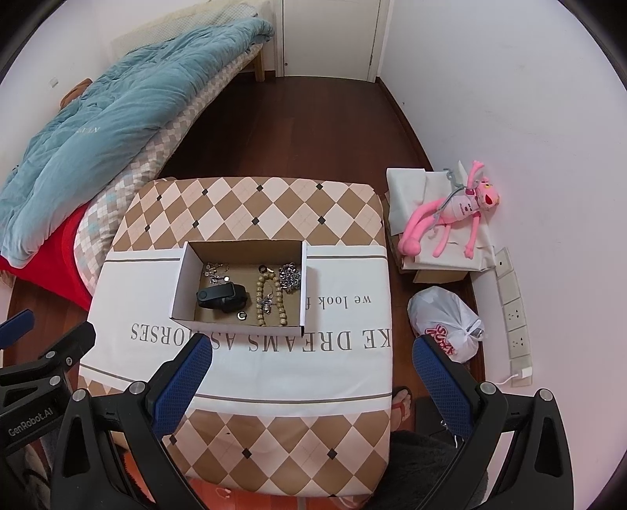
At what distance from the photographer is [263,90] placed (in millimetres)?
1621

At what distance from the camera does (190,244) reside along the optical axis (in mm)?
337

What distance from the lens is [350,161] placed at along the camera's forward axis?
1200 millimetres

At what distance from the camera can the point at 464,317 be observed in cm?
64.3

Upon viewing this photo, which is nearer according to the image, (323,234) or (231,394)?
(231,394)

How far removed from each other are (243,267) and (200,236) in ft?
0.378

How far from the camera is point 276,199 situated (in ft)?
1.514

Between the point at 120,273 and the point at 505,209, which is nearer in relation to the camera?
the point at 120,273

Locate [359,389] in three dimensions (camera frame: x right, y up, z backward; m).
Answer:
(0.070, -0.177, -0.315)

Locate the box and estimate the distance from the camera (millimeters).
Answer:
(182, 283), 313 millimeters

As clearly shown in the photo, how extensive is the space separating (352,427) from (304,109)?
1.781 metres

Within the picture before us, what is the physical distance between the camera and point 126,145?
43.8cm

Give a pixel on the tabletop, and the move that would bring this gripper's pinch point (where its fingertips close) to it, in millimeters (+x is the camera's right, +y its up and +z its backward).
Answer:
[333, 353], offset (31, -90, -209)

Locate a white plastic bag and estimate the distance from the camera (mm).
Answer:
(447, 318), 668 mm

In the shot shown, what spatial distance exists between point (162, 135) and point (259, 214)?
0.514m

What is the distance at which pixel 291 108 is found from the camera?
144.9 cm

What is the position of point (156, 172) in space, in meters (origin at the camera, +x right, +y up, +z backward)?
(-0.461, 0.280, -0.572)

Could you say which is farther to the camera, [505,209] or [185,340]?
[505,209]

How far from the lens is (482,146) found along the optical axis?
653mm

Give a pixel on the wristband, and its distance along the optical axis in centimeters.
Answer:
(221, 295), 31.6 centimeters

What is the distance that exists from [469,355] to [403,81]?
5.697ft
